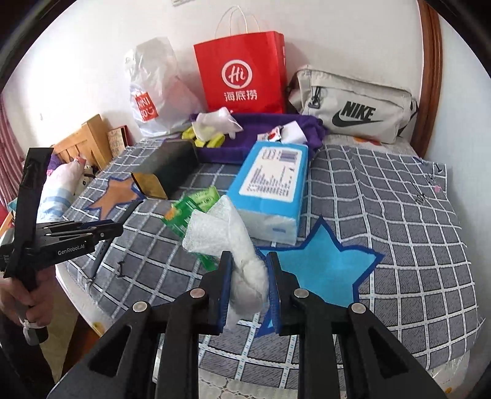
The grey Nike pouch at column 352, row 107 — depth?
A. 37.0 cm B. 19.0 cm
A
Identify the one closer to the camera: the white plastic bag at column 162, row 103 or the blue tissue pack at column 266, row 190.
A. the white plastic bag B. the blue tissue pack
B
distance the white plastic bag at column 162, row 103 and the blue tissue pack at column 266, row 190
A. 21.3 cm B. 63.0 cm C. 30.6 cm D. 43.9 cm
D
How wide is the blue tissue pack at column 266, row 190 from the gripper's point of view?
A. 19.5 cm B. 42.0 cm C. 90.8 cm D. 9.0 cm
D
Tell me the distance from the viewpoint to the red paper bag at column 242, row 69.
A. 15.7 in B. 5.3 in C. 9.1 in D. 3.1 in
A
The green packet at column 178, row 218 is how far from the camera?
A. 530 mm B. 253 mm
B
